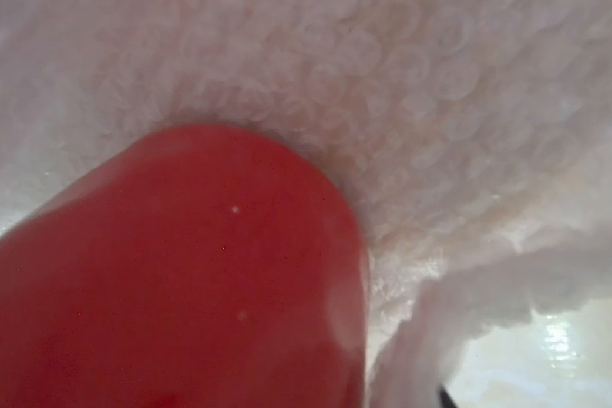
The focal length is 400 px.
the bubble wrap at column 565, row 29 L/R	right
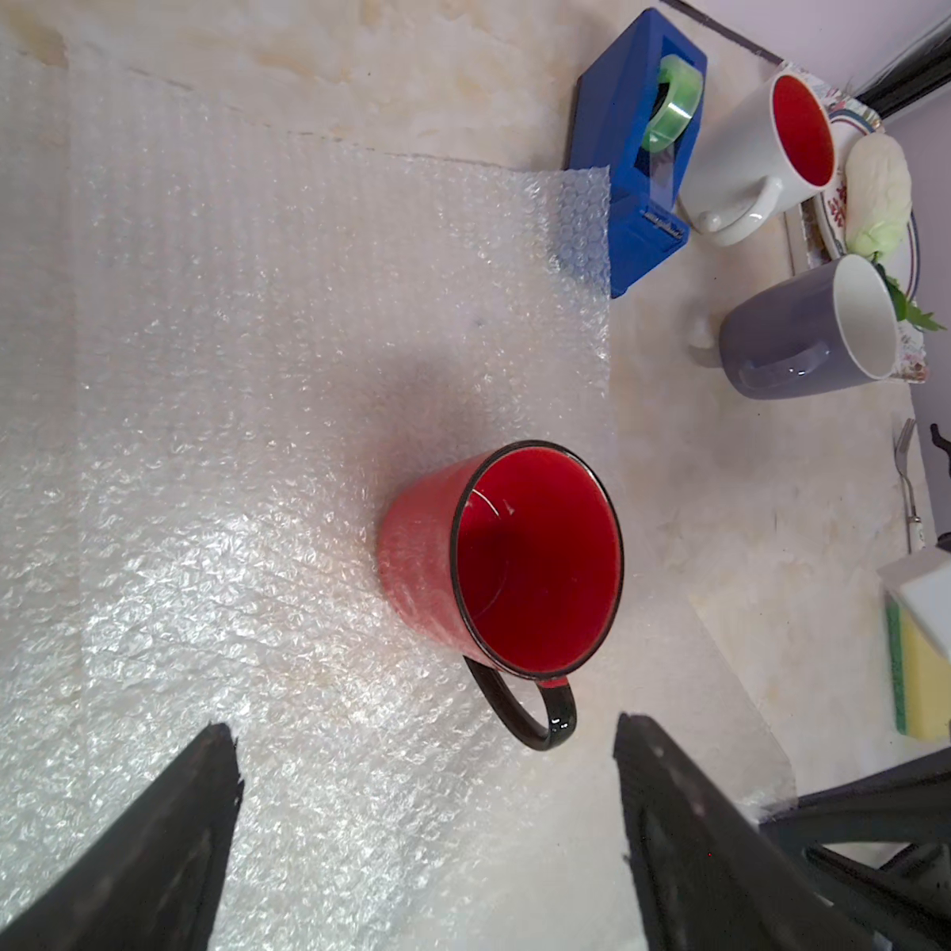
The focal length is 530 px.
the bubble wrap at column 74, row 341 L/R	left
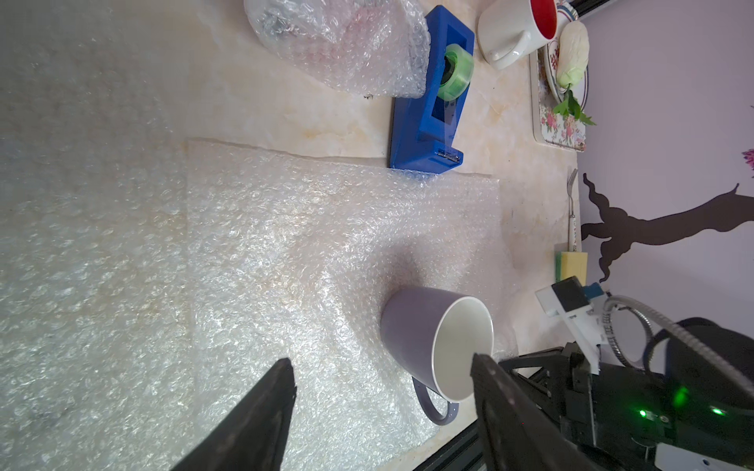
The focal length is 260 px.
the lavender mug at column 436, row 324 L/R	right
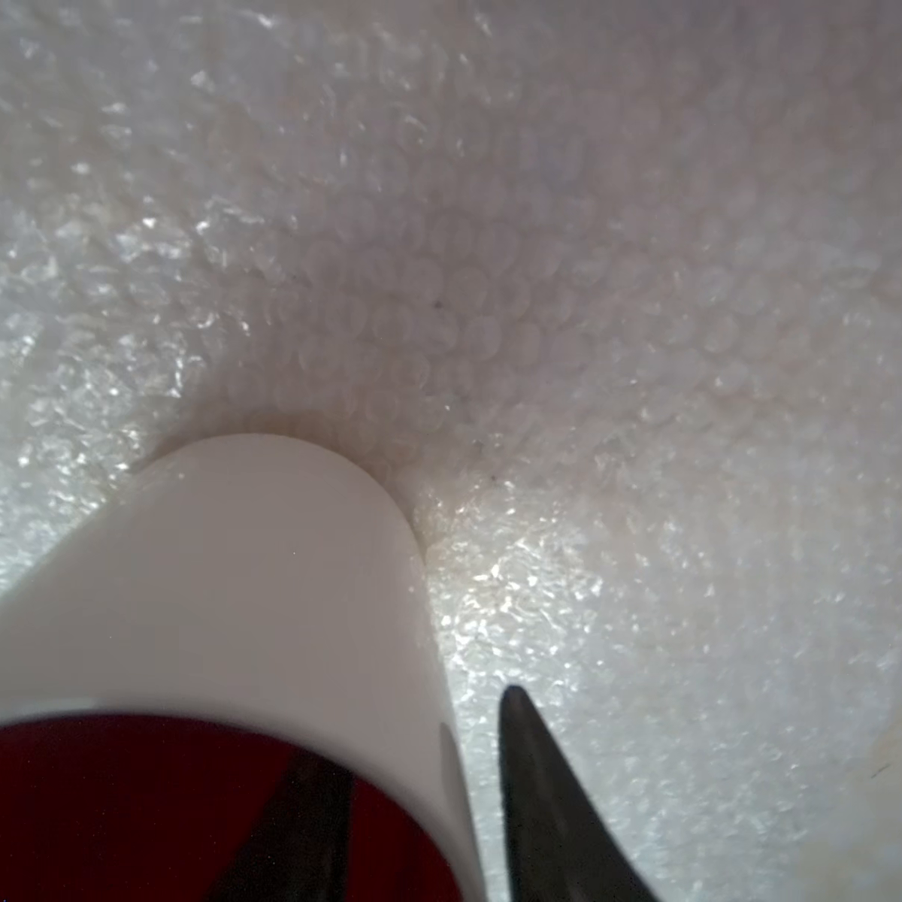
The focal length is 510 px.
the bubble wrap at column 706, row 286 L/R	right
